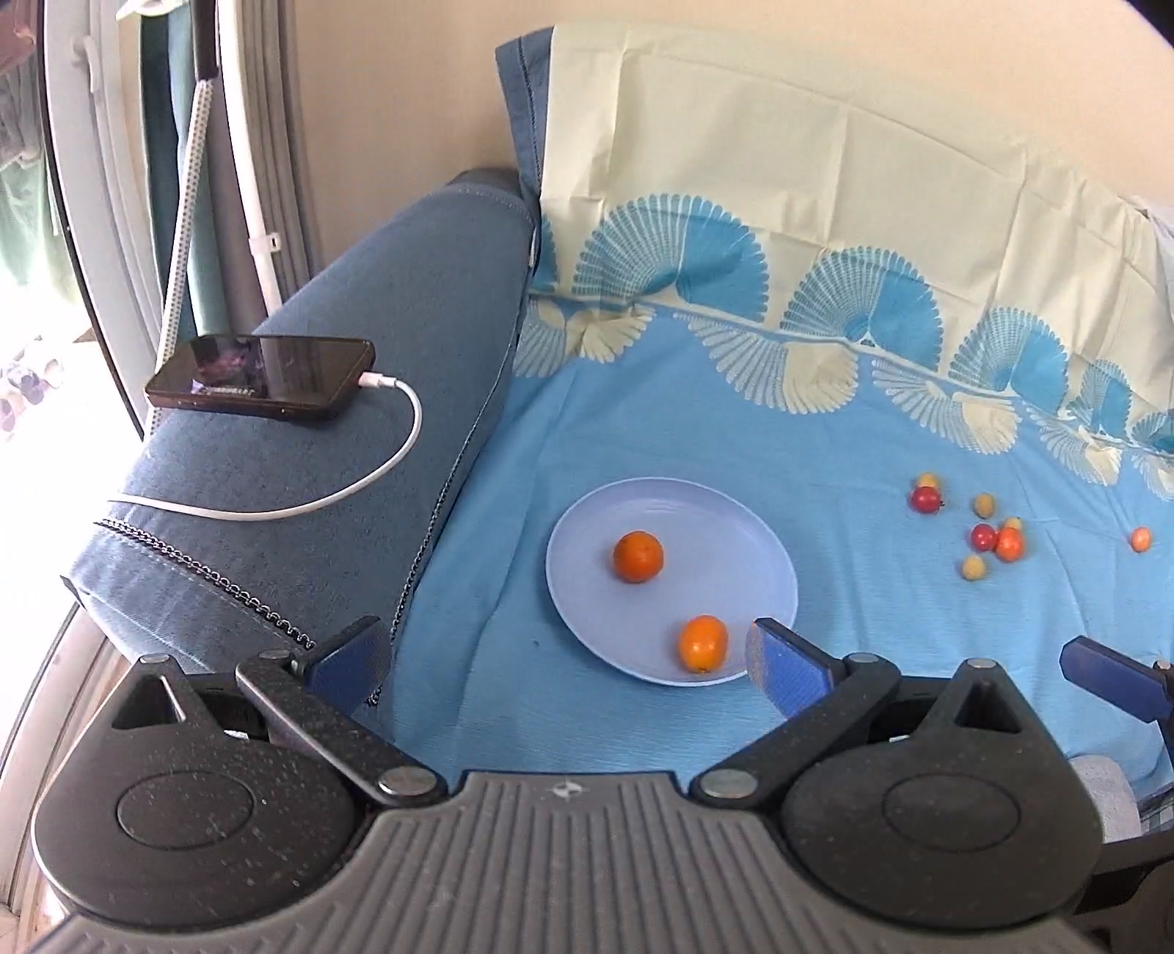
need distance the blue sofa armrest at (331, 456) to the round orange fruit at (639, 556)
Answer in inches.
Around 9.0 inches.

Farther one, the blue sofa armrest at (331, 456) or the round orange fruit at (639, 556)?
The round orange fruit.

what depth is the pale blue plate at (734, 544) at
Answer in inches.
Around 17.4 inches.

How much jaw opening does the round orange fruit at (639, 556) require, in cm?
Around 3.9 centimeters.

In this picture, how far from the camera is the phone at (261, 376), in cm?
Around 29.4 centimeters.

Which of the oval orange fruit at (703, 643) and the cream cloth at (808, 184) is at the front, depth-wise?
The oval orange fruit.

